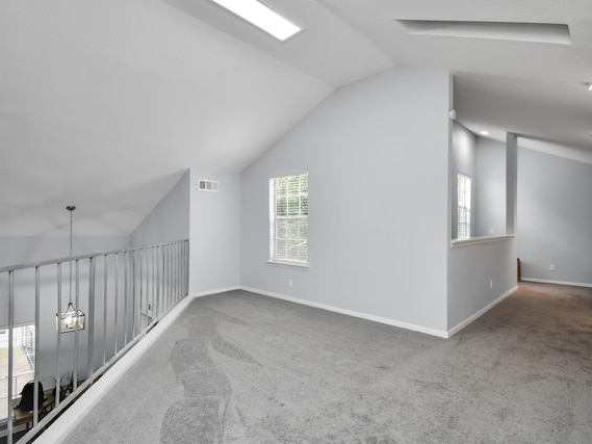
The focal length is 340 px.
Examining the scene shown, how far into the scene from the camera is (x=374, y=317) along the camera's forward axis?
4186 millimetres

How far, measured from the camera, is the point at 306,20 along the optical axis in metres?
2.99

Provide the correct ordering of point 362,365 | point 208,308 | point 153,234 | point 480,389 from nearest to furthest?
1. point 480,389
2. point 362,365
3. point 208,308
4. point 153,234

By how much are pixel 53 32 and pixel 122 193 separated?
2.92 meters

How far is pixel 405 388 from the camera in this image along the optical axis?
2.48 m

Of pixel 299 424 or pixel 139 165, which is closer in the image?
pixel 299 424

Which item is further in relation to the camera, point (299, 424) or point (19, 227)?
point (19, 227)

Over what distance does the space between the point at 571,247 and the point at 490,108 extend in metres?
3.92

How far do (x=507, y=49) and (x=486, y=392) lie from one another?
2580 millimetres

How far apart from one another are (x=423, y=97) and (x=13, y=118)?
4182 mm

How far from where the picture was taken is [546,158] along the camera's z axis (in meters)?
6.80

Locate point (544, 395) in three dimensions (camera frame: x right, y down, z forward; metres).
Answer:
(1.72, 1.20, 2.36)

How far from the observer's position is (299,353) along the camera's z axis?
3.18m

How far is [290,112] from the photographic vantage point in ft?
16.2

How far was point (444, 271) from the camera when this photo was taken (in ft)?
11.9

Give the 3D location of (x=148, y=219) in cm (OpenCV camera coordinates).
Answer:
(-275, -4, 645)

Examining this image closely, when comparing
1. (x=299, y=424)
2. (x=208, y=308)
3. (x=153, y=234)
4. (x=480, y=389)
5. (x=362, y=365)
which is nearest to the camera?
(x=299, y=424)

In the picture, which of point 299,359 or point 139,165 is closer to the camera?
point 299,359

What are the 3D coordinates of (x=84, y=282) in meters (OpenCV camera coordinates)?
(-3.99, 1.14, 6.56)

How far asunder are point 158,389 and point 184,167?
358 centimetres

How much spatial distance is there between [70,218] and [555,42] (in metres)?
6.43

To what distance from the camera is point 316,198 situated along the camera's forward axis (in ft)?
16.2

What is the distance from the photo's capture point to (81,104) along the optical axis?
137 inches
